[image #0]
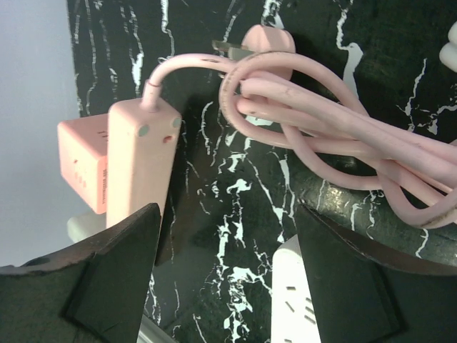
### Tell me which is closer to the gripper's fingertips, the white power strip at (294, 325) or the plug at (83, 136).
the white power strip

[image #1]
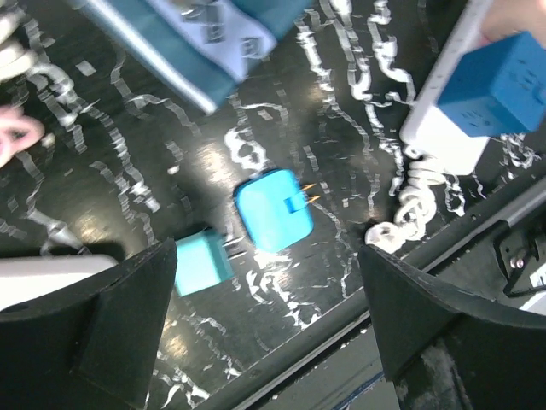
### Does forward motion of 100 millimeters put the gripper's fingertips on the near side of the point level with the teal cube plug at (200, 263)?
no

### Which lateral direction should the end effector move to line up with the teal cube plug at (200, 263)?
left

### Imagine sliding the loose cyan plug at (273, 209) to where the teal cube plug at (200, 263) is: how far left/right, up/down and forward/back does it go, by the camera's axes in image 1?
57 millimeters left / 42 millimeters down / 25 millimeters back

